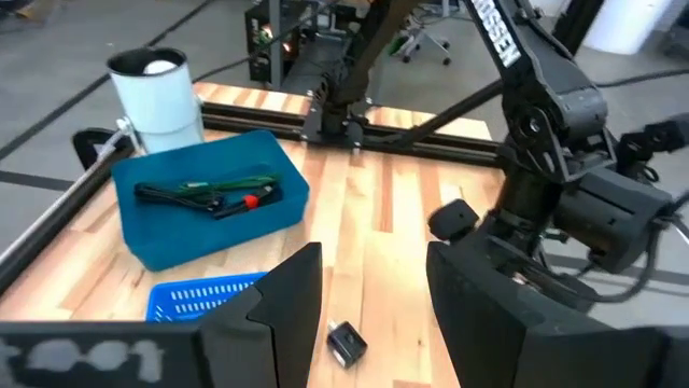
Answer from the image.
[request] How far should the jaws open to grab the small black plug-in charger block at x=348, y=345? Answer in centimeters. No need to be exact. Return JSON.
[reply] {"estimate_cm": 4}
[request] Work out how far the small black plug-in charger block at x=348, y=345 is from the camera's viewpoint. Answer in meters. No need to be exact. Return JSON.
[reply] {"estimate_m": 0.40}
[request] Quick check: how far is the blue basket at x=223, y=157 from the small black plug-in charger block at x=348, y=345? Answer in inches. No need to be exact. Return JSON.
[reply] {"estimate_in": 15}
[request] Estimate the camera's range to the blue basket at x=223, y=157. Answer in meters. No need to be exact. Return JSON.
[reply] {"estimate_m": 0.61}
